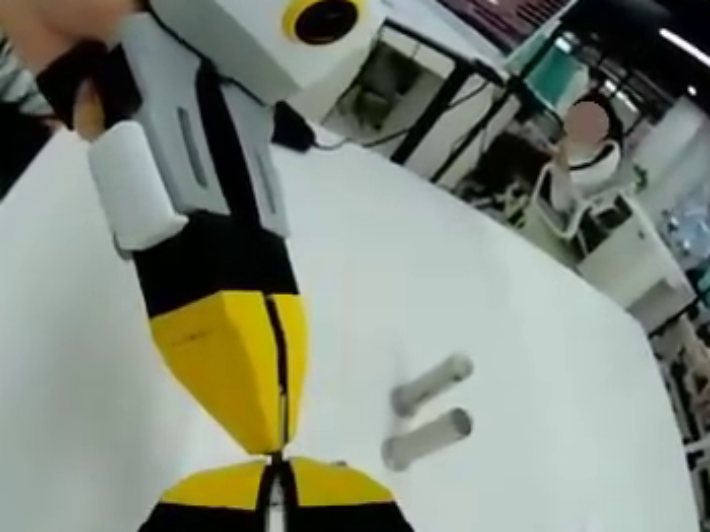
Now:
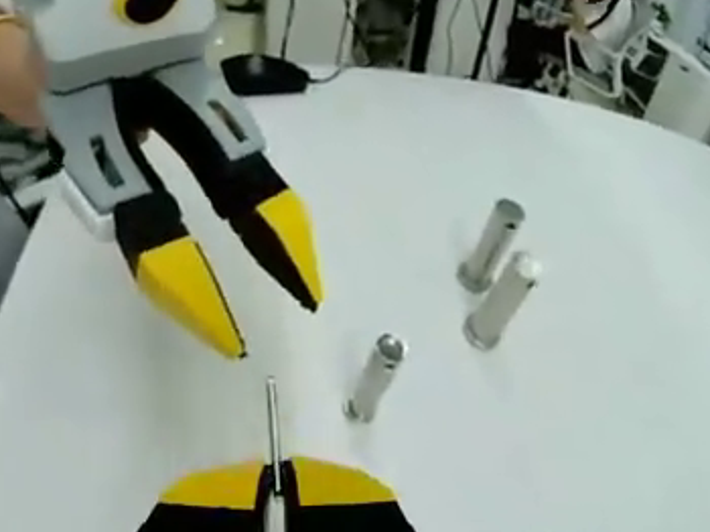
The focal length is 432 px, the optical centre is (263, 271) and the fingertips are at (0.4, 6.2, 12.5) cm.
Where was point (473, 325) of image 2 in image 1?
[393, 447]
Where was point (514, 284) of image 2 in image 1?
[446, 435]
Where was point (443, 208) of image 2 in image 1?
[393, 322]
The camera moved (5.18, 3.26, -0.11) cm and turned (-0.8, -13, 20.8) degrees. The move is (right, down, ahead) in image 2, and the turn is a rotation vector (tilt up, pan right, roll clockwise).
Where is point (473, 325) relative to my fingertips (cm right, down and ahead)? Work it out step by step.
Same point in image 1: (393, 447)
Lens distortion: large, but it has little effect on this depth
Corrected for the turn = (393, 447) rotated by (0.8, 13, -20.8) degrees = (569, 378)
Shift in x = 569 - 473 = 96 px
Pixels from centre = 569 - 263 = 306 px
Depth = (focal length * move right - pixels from centre * move ahead) / shift = (432 * 5.18 - 306 * (-0.11)) / 96 = (2237.76 - (-33.66)) / 96 = 2271.42 / 96 = 23.7 cm
Right of the camera ~ 12.7 cm
Down from the camera ~ 3.3 cm
From the fingertips = (right, down, depth) - fingertips = (12.7, 3.3, 23.7) - (0.4, 6.2, 12.5) = (12.3, -2.9, 11.2) cm
Between the fingers? no
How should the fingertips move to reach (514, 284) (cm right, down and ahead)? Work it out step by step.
Same point in image 1: (446, 435)
Lens distortion: large, but it has little effect on this depth
Corrected for the turn = (446, 435) rotated by (0.8, 13, -20.8) degrees = (629, 347)
Shift in x = 629 - 514 = 115 px
Pixels from centre = 629 - 263 = 366 px
Depth = (focal length * move right - pixels from centre * move ahead) / shift = (432 * 5.18 - 366 * (-0.11)) / 115 = (2237.76 - (-40.26)) / 115 = 2278.02 / 115 = 19.8 cm
Right of the camera ~ 13.1 cm
Down from the camera ~ 0.7 cm
From the fingertips = (right, down, depth) - fingertips = (13.1, 0.7, 19.8) - (0.4, 6.2, 12.5) = (12.7, -5.5, 7.3) cm
Between the fingers? no
